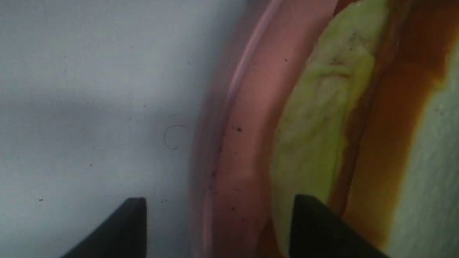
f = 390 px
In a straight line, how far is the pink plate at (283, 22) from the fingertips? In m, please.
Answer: Around 0.083 m, I'd say.
